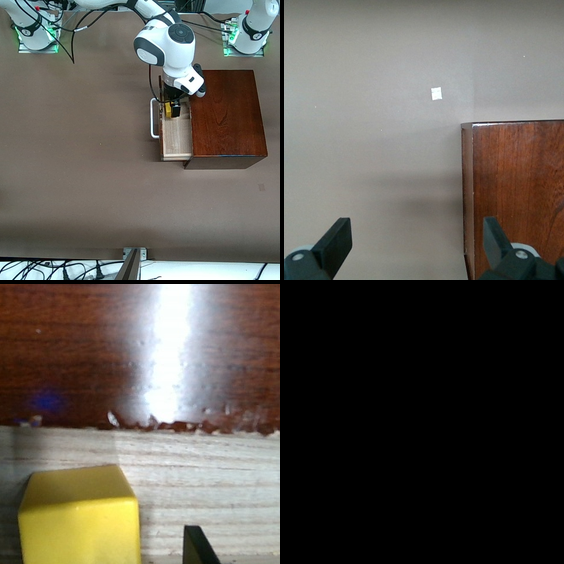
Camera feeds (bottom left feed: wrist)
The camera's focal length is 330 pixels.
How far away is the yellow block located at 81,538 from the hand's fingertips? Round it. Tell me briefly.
About 3 centimeters.
